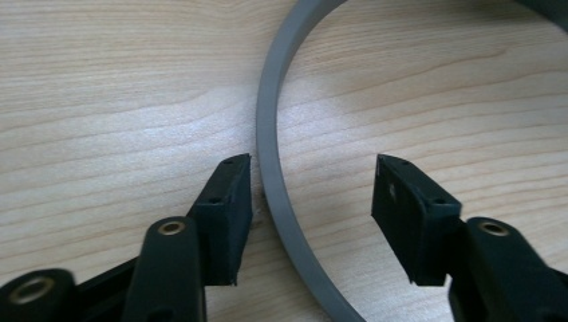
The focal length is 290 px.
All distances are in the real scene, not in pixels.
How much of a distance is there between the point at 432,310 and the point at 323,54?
4.76 inches

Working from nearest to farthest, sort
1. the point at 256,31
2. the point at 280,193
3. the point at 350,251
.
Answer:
the point at 280,193 → the point at 350,251 → the point at 256,31

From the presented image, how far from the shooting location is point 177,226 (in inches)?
2.64

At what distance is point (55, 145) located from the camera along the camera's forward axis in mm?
116

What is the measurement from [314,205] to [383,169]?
3.9 centimetres

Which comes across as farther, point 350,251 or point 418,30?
point 418,30

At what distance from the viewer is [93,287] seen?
0.060 metres

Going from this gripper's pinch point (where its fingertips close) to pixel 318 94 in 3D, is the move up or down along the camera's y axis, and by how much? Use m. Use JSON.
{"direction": "up", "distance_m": 0.038}

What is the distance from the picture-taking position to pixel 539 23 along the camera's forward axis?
162 millimetres

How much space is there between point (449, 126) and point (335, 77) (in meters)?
0.059

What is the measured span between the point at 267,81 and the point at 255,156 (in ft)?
0.107

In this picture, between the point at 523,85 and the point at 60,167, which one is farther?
the point at 523,85

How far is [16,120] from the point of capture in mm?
116

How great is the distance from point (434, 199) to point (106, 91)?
0.428 ft

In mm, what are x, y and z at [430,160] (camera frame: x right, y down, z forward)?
(67, -1, 132)

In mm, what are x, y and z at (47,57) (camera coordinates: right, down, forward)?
(-102, -45, 125)

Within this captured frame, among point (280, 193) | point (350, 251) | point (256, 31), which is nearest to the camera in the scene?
point (280, 193)

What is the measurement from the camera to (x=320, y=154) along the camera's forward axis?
127 mm

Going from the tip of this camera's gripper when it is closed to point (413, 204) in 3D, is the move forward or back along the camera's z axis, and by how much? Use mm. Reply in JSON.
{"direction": "back", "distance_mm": 40}

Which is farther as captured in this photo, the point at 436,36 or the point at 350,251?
the point at 436,36

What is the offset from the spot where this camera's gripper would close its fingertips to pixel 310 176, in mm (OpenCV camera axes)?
(1, -1, 10)

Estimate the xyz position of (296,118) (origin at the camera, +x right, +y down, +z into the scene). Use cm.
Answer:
(0.5, -1.9, 13.0)

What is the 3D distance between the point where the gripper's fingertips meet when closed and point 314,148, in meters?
0.020

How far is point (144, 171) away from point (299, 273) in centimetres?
7.3

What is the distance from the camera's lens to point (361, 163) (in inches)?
5.04

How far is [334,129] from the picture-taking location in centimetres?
13.1

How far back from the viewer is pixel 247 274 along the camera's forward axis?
0.364ft
